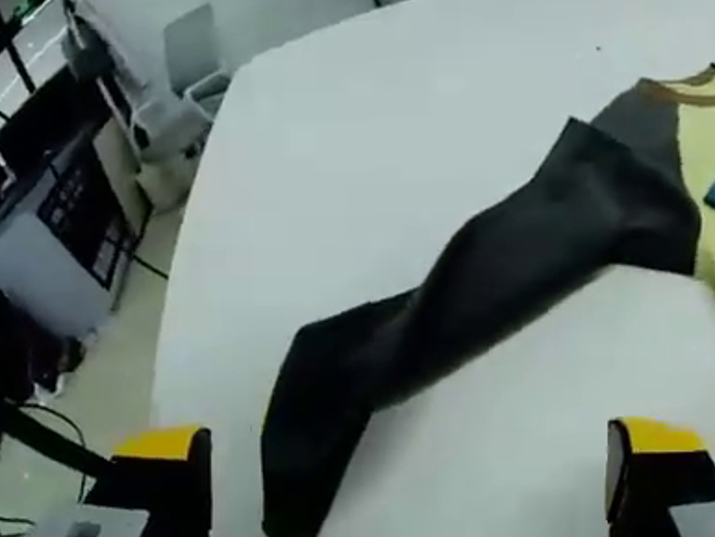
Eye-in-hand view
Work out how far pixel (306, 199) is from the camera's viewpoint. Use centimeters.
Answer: Roughly 24.5 centimeters.
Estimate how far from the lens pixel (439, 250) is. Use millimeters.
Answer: Roughly 204 millimeters.
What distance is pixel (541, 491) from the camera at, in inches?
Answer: Roughly 4.6 inches.
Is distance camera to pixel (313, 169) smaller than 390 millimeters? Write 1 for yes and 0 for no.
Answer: 1
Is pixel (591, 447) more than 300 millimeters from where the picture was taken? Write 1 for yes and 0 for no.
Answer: 0
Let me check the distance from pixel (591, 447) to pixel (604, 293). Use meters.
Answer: Roughly 0.085 meters.
